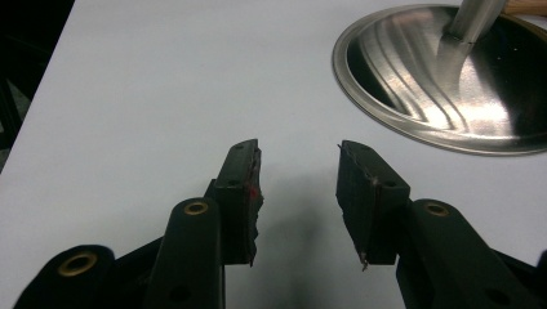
does the spot at pixel (x=16, y=229) sit closer to the lens than the spot at pixel (x=79, y=86) does
Answer in JSON. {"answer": true}
Judge whether the spot at pixel (x=181, y=144) lies more than 6 centimetres away from the camera. Answer in JSON. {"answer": true}
Estimate depth: the spot at pixel (x=165, y=186). I need it in centimeters. Answer in JSON. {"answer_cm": 14}
distance from camera to the spot at pixel (x=472, y=86)? I need it in centimeters. Answer in JSON. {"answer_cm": 15}
Estimate how far the spot at pixel (x=181, y=144) lies from the spot at pixel (x=472, y=86) in the physical scene. I need it in centimeters. Answer in JSON. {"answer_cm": 16}
Which of these two is further from the camera: the spot at pixel (x=391, y=48), the spot at pixel (x=381, y=295)? Answer in JSON. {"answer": "spot at pixel (x=391, y=48)"}
Between the spot at pixel (x=79, y=86) and the spot at pixel (x=381, y=295), what's the distance? I need it in centimeters. Answer in JSON. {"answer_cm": 22}
Let me check the distance from the spot at pixel (x=165, y=186) to the spot at pixel (x=16, y=229). I need it in centimeters. Answer in JSON. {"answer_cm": 7}
